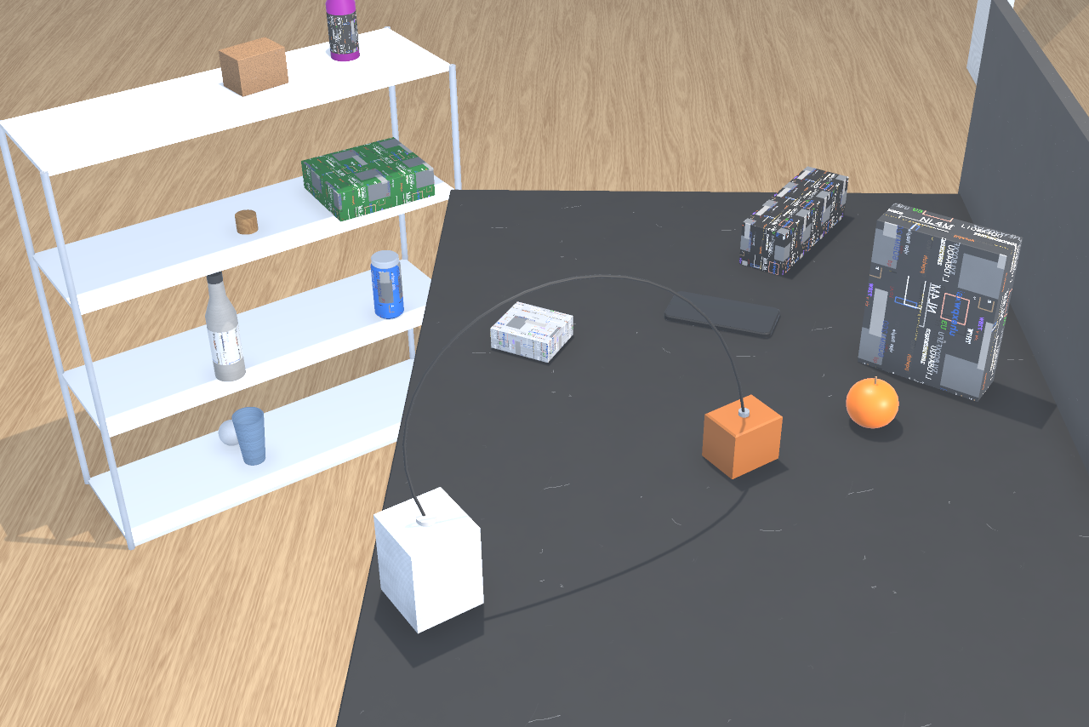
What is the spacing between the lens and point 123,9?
5.340m

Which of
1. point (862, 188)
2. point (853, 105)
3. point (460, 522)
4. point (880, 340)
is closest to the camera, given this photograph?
point (460, 522)

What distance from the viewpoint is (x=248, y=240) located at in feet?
8.688

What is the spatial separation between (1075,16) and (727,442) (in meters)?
4.232

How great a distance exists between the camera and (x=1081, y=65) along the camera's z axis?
187.77 inches

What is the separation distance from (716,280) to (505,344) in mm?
347

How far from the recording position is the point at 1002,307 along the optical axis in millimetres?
1669

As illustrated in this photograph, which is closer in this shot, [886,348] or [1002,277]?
[1002,277]

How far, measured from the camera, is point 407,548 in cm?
134.7

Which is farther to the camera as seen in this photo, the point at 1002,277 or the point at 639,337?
the point at 639,337

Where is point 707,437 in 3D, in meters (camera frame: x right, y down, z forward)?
(0.190, 0.087, 1.611)

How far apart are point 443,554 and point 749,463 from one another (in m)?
0.419

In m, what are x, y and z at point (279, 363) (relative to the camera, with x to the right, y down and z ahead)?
(-0.532, 0.001, 2.781)

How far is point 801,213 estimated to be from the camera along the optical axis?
1994mm

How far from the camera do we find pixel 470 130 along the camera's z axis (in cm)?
437.5

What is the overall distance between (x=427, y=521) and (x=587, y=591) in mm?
195

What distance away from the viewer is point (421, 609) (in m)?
1.381

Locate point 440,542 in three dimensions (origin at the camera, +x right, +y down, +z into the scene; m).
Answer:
(-0.102, 0.175, 1.354)

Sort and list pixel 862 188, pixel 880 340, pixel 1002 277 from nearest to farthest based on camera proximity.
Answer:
pixel 1002 277 → pixel 880 340 → pixel 862 188

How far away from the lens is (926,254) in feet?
5.457

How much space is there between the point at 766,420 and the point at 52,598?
5.332 ft

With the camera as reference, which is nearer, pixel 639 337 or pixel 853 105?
pixel 639 337

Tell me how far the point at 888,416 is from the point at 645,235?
57.0cm
